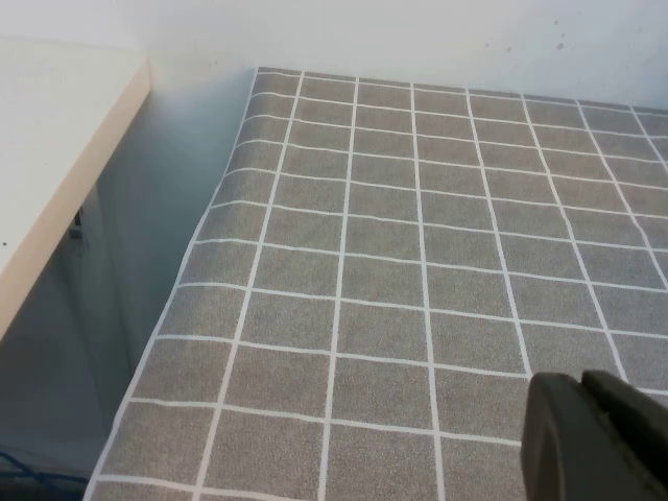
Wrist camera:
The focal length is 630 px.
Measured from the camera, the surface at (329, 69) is 59.1 cm away.
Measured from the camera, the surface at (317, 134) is 50.8 cm away.
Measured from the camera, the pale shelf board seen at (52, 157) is 44.8 cm away.
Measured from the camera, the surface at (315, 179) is 45.8 cm away.
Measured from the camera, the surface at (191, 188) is 68.6 cm away.
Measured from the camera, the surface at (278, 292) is 36.2 cm away.
